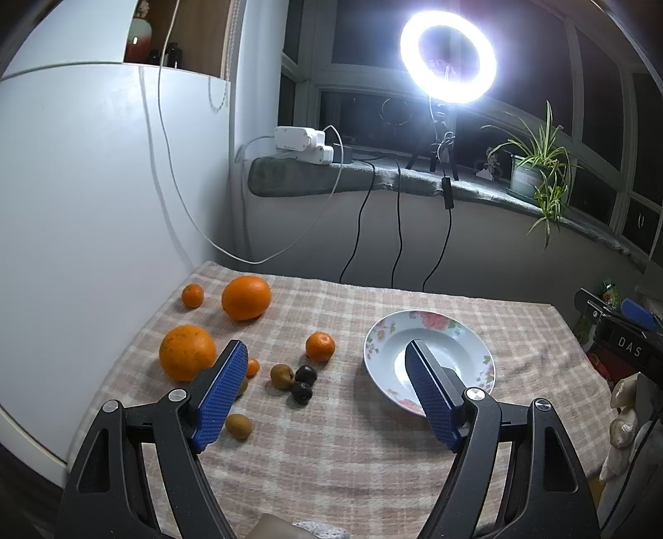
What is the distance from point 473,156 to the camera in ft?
3.373

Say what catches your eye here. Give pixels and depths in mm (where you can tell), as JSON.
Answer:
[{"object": "white cabinet", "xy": [83, 207]}, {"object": "white flowered plate", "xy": [439, 331], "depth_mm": 340}, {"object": "ring light", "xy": [448, 56]}]

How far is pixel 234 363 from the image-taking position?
0.097 meters

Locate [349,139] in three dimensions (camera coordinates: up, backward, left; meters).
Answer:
(0.689, -1.158, -0.118)

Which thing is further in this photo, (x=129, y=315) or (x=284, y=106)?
(x=284, y=106)

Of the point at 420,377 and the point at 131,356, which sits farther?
the point at 131,356

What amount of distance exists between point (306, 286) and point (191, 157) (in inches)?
12.76

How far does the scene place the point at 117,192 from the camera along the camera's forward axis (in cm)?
23.9

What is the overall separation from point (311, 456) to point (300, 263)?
47.4 centimetres

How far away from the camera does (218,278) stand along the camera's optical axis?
0.452 m

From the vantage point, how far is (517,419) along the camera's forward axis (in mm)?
54

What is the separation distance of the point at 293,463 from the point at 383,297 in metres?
0.314

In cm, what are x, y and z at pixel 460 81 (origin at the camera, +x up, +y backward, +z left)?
(49.1, -43.5, -33.7)

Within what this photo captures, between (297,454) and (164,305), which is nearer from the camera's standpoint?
(297,454)

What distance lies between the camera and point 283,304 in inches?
15.94

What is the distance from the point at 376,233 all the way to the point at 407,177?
0.143 m

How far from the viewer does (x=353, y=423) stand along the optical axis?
0.774 ft

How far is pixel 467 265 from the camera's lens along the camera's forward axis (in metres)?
0.554
